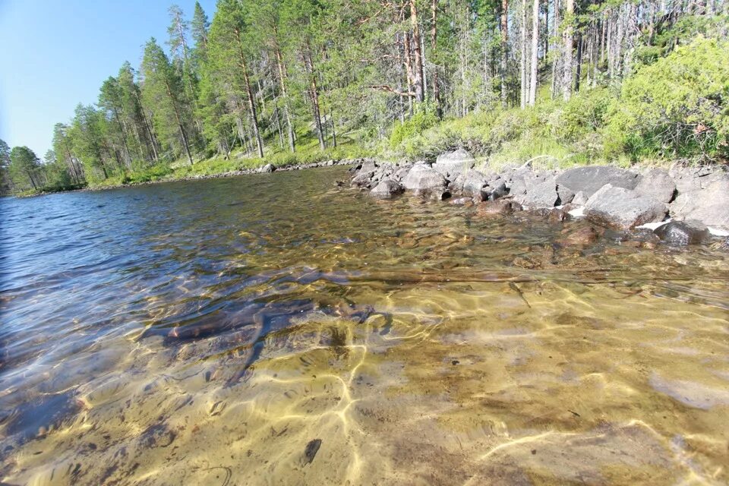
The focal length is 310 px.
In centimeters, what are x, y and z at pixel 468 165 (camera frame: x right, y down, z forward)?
(384, -285, 1164)

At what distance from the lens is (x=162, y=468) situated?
1936 millimetres

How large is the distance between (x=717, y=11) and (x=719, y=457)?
20.3 meters

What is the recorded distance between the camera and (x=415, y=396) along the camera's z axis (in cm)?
232

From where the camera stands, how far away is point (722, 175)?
538cm

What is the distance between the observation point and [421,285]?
4164 millimetres

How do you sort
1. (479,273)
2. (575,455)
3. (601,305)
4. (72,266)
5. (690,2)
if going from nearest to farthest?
(575,455), (601,305), (479,273), (72,266), (690,2)

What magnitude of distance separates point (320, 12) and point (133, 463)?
30878 mm

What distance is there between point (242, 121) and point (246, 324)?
4855 cm

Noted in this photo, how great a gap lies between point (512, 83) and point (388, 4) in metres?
25.7

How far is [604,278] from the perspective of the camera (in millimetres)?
3959

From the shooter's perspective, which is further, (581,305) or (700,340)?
(581,305)

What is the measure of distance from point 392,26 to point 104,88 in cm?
5640

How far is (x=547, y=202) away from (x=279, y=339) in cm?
690

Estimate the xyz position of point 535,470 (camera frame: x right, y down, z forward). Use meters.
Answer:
(0.93, 1.23, 1.70)

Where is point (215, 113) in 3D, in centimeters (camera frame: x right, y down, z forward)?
(-2047, -1776, 4312)

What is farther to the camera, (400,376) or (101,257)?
(101,257)

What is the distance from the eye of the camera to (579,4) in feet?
58.4

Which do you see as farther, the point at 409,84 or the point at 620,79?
the point at 409,84

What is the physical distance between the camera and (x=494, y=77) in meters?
33.6

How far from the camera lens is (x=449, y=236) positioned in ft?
20.3

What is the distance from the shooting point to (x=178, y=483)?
1.82 m

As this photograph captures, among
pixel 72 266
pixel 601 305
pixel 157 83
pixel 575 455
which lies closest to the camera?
pixel 575 455
